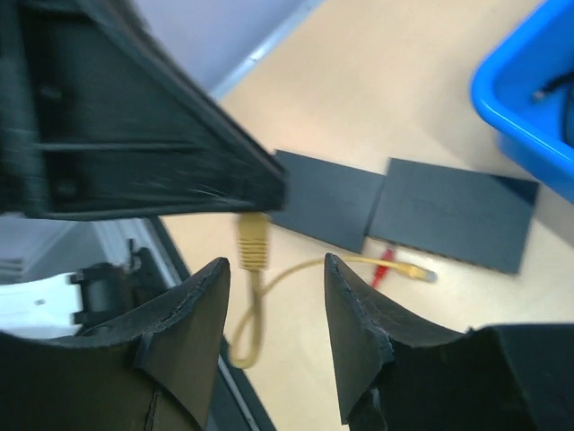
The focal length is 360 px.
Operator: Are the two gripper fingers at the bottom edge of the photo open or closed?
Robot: The two gripper fingers are open, with a clear gap between them.
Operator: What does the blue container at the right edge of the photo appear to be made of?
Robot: Plastic
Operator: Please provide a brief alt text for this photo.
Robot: Black robotic grippers are positioned over a pale work surface with a yellow cable, dark flat panels and part of a blue container.
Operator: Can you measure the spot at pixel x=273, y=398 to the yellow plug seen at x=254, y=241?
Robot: about 36.3 centimetres
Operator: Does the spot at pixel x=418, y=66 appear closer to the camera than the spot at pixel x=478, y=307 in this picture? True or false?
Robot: false
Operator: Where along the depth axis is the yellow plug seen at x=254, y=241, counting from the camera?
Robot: about 14.8 centimetres
